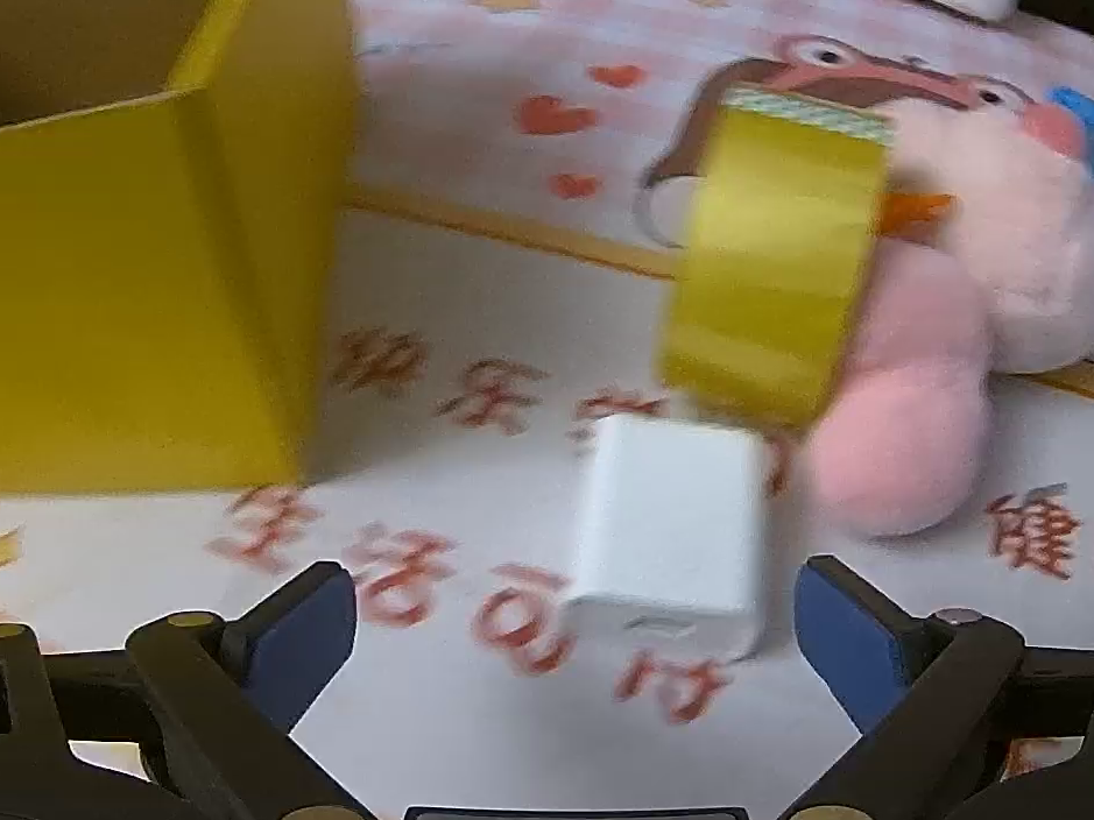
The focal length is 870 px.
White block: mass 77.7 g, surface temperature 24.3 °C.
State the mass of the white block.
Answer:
The white block has a mass of 77.7 g.
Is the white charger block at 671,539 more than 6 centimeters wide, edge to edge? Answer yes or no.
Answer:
no
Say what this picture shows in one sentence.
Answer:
An open robotic gripper faces several small items and a yellow box on a printed tabletop covering.
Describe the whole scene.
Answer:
A two-fingered gripper with blue pads is open over a white surface printed with red Chinese characters, red hearts and a cartoon face. A white block with a slot in its end sits near the gripper, with a shiny yellow object and a pink and white plush toy behind it. An open yellow box stands on the left.
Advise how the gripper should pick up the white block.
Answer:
Close the two fingers gently on its opposite flat sides and lift it straight up.
